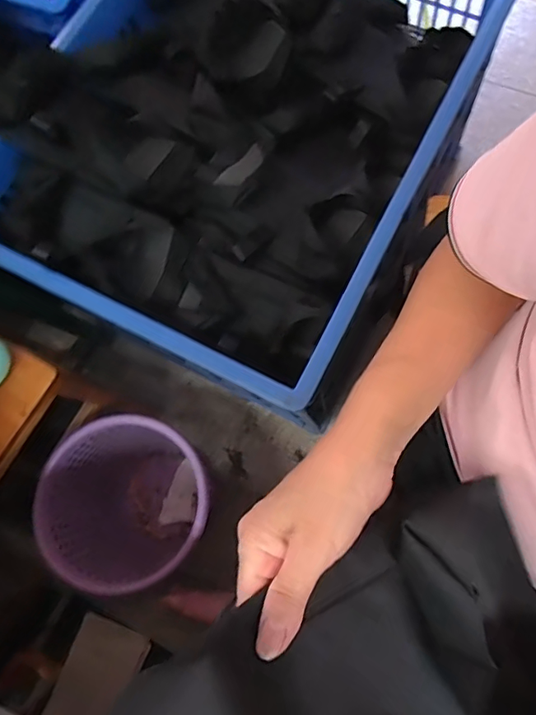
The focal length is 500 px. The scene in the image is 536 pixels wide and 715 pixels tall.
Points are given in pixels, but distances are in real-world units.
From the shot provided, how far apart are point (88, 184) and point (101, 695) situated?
31.94 inches

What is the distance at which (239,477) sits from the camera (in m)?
1.107

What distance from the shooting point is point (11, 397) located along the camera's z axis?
76.7 centimetres

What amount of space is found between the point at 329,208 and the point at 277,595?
23.58 inches

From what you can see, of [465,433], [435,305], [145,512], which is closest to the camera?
[435,305]

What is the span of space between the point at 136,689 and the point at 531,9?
1631 mm

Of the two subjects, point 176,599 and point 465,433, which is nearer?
point 465,433

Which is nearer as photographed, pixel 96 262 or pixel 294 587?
pixel 294 587

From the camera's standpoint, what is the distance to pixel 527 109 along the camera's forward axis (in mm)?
1184

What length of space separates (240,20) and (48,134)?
0.352 metres

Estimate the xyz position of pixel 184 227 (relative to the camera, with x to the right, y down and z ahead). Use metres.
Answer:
(-0.122, -0.197, 0.779)

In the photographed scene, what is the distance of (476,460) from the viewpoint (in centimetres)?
36.3

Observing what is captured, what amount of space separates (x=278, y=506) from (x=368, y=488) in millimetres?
53

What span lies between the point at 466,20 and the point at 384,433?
3.007 feet

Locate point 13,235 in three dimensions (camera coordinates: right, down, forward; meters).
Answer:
(-0.397, -0.195, 0.852)

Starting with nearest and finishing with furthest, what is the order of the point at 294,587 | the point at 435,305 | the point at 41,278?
the point at 294,587
the point at 435,305
the point at 41,278

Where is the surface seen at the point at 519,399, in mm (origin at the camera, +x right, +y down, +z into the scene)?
(176, 29, 332)

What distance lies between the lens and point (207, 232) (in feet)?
2.575

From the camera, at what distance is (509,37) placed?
4.027 feet

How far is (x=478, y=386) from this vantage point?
0.368 m

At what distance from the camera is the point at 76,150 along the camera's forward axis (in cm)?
75.0

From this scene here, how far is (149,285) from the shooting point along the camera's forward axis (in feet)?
2.572

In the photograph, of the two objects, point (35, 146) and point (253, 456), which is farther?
point (253, 456)
